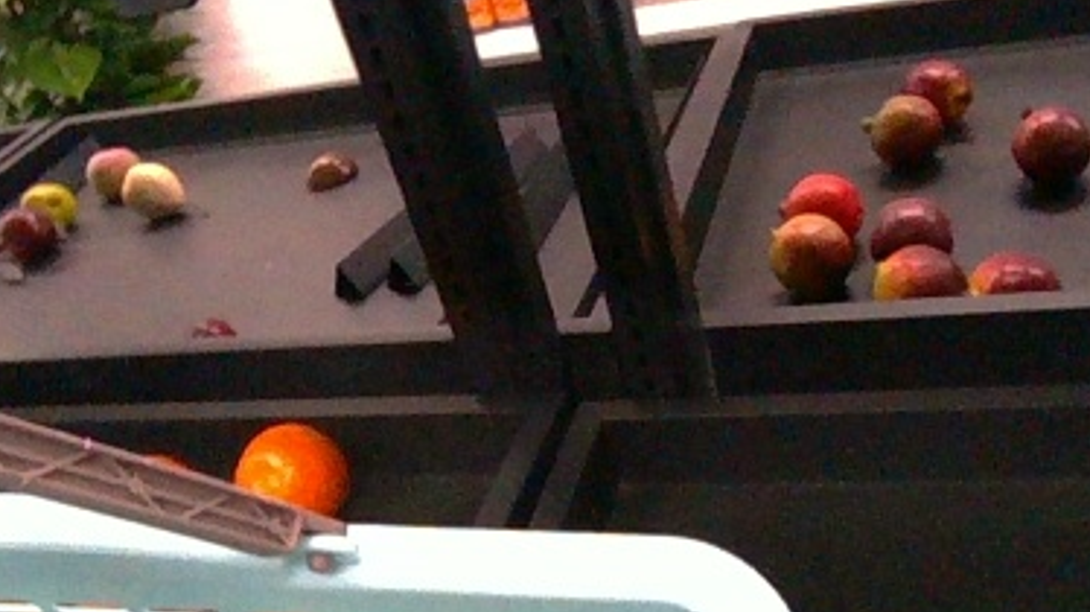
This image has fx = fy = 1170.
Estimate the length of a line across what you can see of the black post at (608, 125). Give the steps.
Physical span ≈ 6.6 cm
Opposite edges: (564, 137), (654, 113)
Span in the image = √((654 − 564)² + (137 − 113)²) = 93 px
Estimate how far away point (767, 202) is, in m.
1.270
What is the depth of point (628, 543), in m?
0.307
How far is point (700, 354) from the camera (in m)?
0.924
